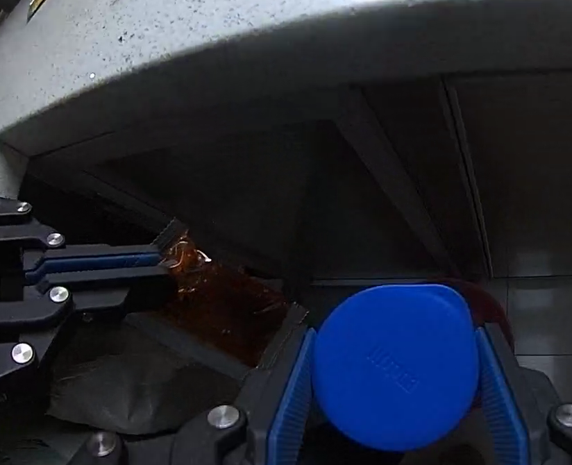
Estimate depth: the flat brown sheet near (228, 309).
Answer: 7.1 inches or so.
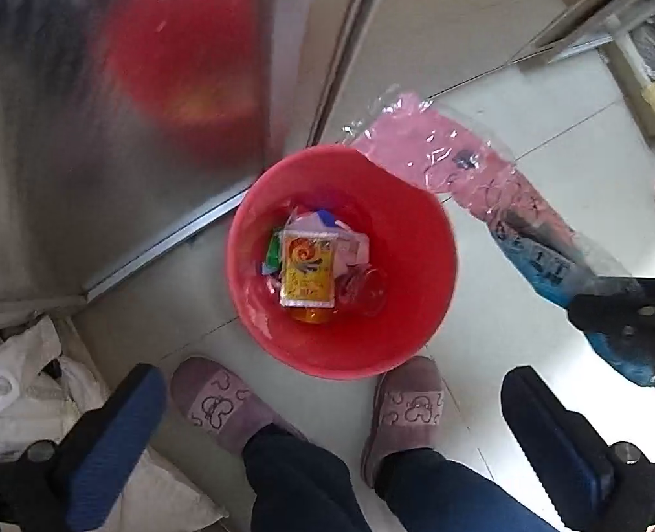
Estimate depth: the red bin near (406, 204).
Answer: 15.4 inches or so.
